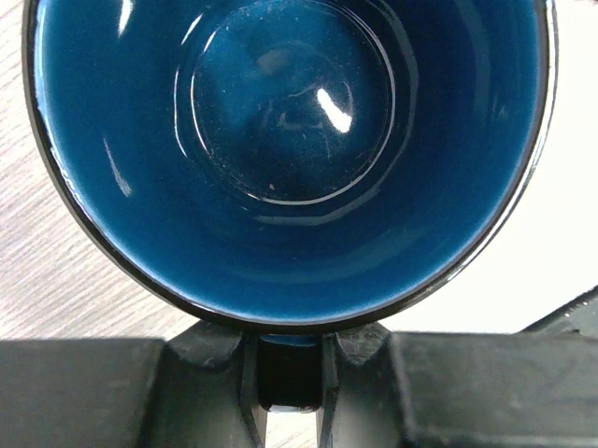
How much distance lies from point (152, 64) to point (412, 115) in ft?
0.280

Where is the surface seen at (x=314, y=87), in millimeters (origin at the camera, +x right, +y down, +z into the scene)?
(6, -51, 151)

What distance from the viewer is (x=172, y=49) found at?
133 millimetres

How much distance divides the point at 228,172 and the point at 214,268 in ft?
0.197

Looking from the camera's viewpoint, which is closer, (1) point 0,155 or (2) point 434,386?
(2) point 434,386

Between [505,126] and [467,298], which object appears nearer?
[505,126]

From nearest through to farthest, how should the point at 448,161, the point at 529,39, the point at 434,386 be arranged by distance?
the point at 434,386, the point at 529,39, the point at 448,161

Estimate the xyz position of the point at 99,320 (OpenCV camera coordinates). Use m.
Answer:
(-0.106, 0.051, 0.212)

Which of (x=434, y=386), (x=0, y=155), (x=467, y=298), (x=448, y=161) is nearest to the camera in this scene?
(x=434, y=386)

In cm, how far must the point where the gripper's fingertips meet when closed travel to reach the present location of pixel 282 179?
3.7

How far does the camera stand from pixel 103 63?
0.105 meters

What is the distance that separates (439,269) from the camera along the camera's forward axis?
0.288 ft

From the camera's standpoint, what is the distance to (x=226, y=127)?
0.505 ft

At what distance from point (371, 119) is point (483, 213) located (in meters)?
0.073

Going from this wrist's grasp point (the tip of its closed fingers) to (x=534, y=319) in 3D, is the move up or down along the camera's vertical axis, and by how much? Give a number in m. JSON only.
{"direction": "down", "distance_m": 0.036}

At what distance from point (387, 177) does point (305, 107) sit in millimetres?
42

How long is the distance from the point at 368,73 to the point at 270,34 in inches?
1.52

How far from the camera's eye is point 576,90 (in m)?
0.190

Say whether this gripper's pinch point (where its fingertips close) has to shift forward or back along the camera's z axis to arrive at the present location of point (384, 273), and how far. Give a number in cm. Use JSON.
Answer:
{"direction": "back", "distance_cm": 5.2}

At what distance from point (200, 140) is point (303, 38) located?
0.053 m

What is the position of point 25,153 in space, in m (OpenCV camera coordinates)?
(-0.125, -0.032, 0.182)

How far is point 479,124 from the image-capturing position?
0.336 ft

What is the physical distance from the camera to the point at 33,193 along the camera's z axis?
0.618ft

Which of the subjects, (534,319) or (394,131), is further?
(534,319)

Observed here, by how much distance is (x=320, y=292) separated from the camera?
0.321ft

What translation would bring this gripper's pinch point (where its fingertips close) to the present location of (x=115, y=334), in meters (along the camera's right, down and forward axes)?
(-0.096, 0.041, 0.066)

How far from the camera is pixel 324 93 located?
0.497ft
